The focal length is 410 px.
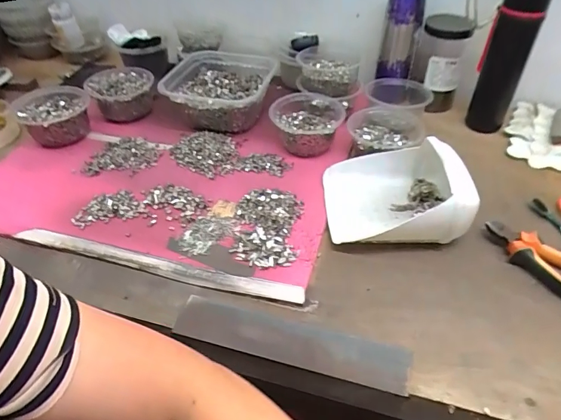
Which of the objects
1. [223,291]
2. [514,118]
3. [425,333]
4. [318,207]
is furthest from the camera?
[514,118]

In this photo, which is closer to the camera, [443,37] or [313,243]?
[313,243]

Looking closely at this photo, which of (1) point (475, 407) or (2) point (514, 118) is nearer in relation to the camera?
(1) point (475, 407)

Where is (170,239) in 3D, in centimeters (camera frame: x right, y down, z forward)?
(-14.0, 3.8, 52.6)

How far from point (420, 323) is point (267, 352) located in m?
0.170

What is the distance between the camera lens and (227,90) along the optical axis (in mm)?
755

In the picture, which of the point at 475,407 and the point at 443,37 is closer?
the point at 475,407

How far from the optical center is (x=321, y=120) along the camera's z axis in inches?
26.60

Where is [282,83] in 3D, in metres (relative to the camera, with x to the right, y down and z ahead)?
(0.004, -0.262, 0.840)

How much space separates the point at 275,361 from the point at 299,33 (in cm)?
61.0

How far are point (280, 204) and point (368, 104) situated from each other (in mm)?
244

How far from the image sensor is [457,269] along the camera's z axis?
49.3 cm

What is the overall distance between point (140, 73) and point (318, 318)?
1.797 ft

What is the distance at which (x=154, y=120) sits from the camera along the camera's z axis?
28.83 inches

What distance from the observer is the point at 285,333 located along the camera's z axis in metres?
0.434

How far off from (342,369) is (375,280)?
12.5 centimetres

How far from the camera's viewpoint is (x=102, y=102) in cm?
70.2

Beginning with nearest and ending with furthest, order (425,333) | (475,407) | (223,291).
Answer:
1. (475,407)
2. (425,333)
3. (223,291)

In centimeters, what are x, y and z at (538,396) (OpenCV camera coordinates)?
(24.8, 17.9, 38.0)

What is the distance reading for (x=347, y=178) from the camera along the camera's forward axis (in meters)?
0.582

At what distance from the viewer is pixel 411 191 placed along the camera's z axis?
0.570m

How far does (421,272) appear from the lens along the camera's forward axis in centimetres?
49.1

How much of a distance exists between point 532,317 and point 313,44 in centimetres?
55.9
